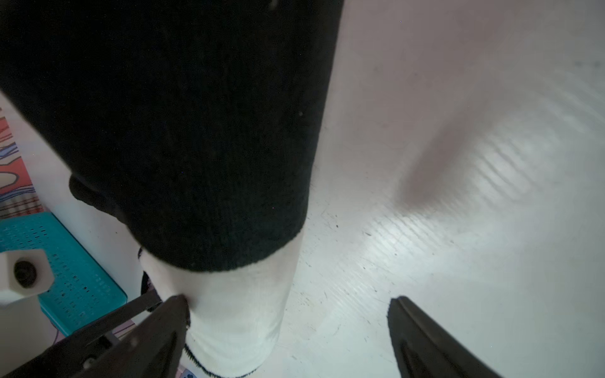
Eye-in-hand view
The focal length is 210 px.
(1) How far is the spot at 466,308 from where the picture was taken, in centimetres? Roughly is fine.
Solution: ~13 centimetres
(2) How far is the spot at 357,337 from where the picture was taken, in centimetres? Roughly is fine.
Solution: ~18 centimetres
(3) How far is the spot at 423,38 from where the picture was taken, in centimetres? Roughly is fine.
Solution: ~9 centimetres
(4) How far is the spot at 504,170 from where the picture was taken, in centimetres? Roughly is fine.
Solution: ~9 centimetres
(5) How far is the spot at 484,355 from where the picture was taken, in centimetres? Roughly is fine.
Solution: ~13 centimetres
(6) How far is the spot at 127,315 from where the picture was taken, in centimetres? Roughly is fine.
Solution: ~16 centimetres
